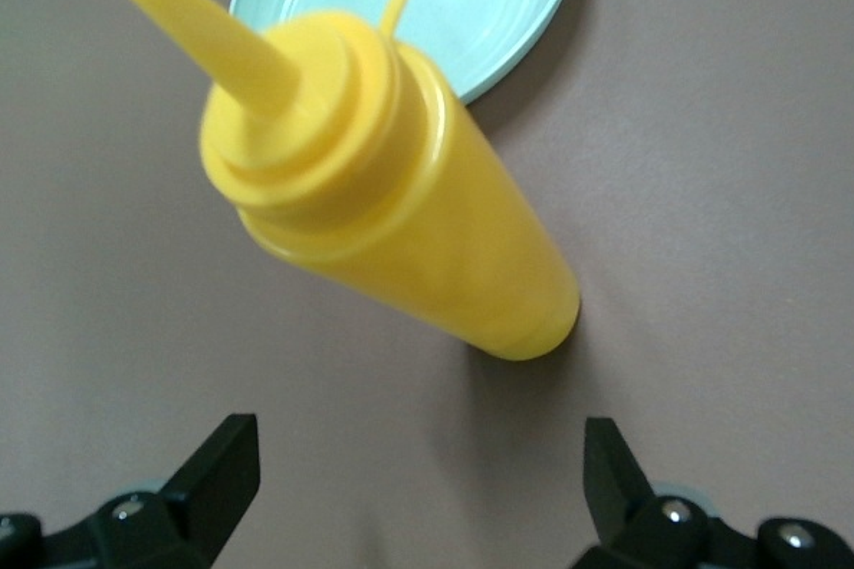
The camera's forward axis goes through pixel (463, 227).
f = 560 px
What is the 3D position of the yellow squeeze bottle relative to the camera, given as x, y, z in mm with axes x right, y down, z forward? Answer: [-17, -10, 84]
